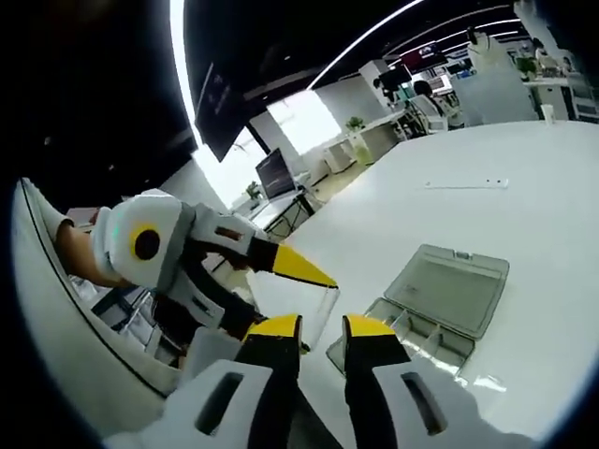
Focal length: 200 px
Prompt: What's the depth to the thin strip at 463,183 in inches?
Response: 16.2 in

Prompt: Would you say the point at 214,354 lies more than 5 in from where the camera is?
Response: Yes

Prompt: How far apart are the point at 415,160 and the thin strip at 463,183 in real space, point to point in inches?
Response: 14.8 in

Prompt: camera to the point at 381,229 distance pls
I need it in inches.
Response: 19.6 in

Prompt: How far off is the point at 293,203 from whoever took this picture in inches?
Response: 34.6 in

